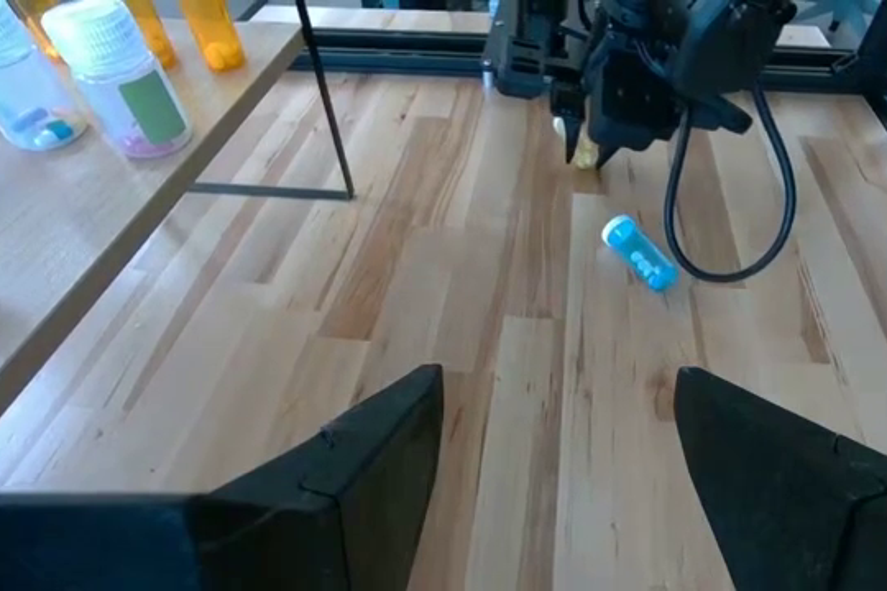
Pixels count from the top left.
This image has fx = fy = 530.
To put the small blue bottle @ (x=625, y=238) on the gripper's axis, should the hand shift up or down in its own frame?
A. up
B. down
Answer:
B.
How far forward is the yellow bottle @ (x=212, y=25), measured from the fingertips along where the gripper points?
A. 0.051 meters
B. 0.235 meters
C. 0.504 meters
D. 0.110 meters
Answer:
B.
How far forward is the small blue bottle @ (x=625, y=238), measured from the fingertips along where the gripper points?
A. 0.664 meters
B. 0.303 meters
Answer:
B.
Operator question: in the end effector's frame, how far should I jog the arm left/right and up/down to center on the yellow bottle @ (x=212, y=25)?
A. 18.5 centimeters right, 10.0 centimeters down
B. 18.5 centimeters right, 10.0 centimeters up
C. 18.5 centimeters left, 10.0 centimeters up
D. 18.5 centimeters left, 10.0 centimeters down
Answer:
C.
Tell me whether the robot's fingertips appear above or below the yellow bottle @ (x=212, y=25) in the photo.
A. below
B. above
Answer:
A.
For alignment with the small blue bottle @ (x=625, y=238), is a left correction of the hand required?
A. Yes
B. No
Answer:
B.
